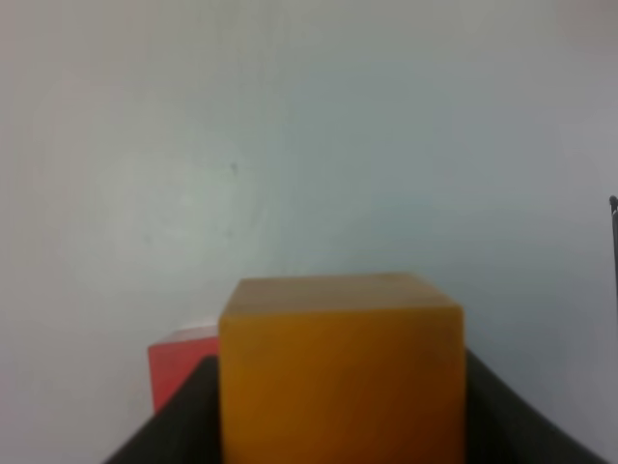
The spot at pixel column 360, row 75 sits 22.6 centimetres from the camera.
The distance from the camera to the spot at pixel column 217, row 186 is 22.1 centimetres.
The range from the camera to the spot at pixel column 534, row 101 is 22.8 centimetres.
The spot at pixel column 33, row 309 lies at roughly 21.5 centimetres from the camera.
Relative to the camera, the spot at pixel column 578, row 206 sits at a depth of 22.7 centimetres.
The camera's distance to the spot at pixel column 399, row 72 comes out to 22.6 centimetres.
